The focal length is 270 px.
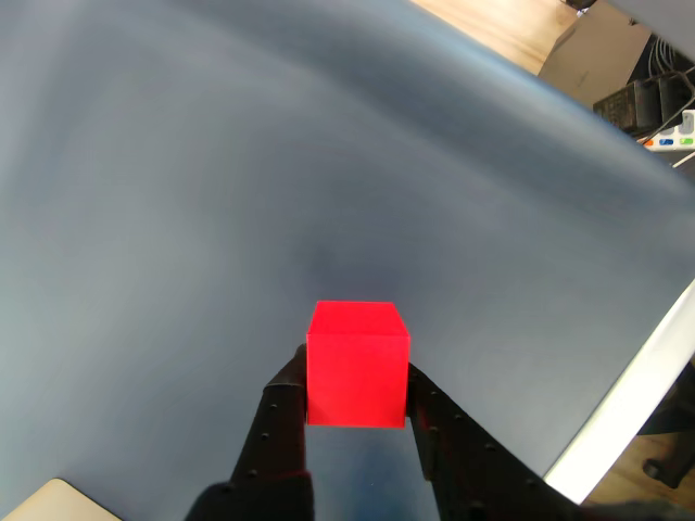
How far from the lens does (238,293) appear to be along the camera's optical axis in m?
0.196

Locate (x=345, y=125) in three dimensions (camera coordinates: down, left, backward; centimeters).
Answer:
(-9.1, -0.4, -18.0)

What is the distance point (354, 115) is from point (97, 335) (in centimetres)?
25.1

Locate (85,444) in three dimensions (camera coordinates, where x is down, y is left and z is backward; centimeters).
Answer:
(15.1, 20.9, -21.5)

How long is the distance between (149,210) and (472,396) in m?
0.271

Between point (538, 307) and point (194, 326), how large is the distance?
0.816 ft

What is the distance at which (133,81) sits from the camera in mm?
183

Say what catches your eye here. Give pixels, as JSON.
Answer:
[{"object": "small bright red cube", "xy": [356, 367]}]

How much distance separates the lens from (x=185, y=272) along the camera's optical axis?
0.195m

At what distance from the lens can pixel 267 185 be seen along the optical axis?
187 mm

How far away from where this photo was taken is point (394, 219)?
186 mm

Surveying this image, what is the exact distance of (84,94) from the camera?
0.608 ft

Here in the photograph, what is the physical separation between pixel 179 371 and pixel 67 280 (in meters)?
0.109

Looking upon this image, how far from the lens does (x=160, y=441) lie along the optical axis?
0.211m

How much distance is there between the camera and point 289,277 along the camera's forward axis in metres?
0.193
